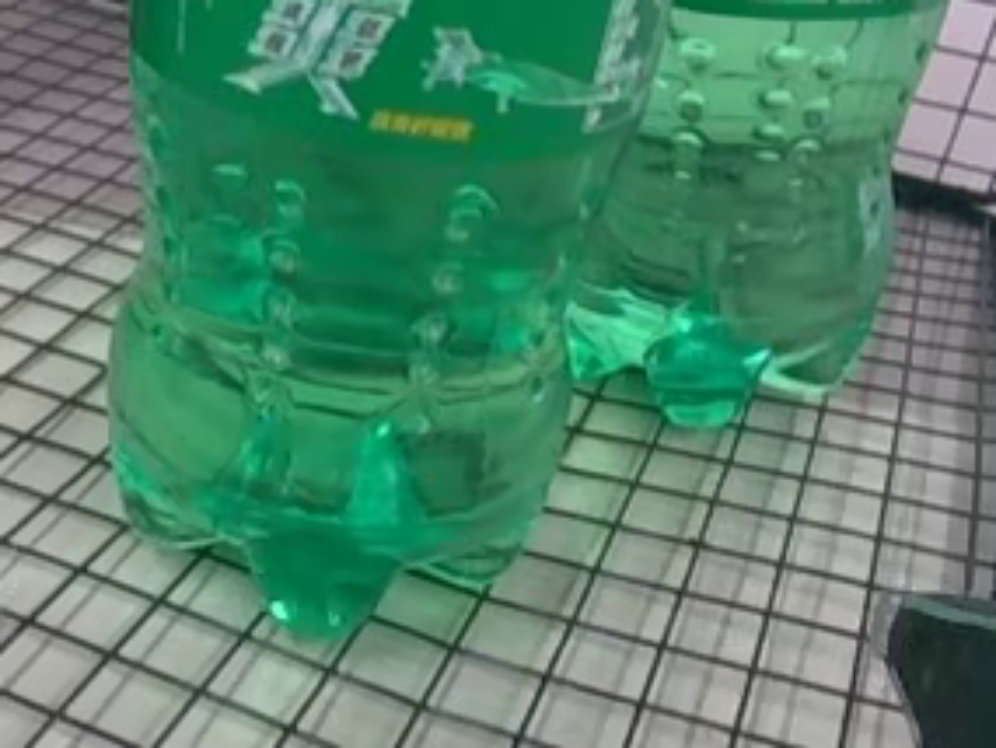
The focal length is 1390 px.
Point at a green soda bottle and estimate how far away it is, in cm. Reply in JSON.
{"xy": [375, 96], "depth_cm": 14.6}
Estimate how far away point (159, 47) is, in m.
0.157
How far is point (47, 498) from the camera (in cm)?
21.7
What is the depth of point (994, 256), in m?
0.309
